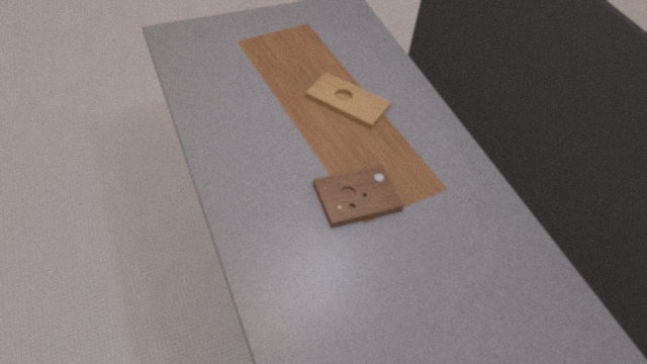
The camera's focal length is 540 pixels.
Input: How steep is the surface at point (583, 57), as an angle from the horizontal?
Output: 90 deg
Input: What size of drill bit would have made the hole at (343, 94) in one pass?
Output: 0.046 m
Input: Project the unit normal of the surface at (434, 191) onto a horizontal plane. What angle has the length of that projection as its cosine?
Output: 88 deg
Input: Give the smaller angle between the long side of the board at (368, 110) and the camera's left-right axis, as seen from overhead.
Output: 32 deg
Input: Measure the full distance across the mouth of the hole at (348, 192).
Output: 0.033 m
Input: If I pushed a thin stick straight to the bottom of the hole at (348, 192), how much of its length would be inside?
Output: 0.008 m
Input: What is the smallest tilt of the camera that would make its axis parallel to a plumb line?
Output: 40 deg
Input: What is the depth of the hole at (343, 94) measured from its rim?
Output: 0.016 m
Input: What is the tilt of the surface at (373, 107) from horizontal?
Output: 0 deg
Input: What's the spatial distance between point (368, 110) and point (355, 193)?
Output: 0.268 m
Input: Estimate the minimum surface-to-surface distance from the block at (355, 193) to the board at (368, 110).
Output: 0.131 m
